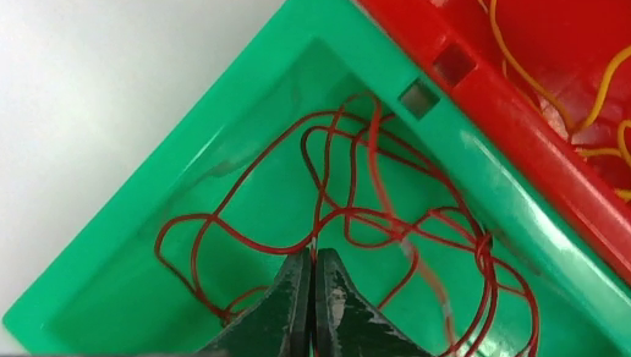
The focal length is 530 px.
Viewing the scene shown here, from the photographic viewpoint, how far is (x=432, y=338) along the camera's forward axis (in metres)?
0.20

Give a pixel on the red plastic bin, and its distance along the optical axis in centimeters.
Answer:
(516, 137), 10.9 centimeters

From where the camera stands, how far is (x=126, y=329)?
154mm

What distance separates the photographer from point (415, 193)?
18.8 cm

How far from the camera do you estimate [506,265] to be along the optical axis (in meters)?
0.18

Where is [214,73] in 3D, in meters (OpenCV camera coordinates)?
(-0.037, -0.039, 0.197)

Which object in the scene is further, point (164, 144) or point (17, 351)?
point (17, 351)

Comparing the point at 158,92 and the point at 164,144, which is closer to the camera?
the point at 164,144

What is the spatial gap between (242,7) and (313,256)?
0.337ft

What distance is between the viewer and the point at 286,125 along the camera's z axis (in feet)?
0.63

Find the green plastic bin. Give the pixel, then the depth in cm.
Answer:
[198, 120], 12.0 cm

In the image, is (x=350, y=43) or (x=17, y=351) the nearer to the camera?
(x=350, y=43)

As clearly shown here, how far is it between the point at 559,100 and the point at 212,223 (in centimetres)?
13.0

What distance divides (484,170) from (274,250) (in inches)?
4.12

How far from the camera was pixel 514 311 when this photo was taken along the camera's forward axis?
0.619 ft

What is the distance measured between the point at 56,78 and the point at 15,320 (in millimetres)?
108

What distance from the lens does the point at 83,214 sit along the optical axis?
0.708 ft

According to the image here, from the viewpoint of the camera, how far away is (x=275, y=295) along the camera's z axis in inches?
4.16

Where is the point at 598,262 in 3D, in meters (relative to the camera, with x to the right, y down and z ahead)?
(0.060, 0.018, 0.111)
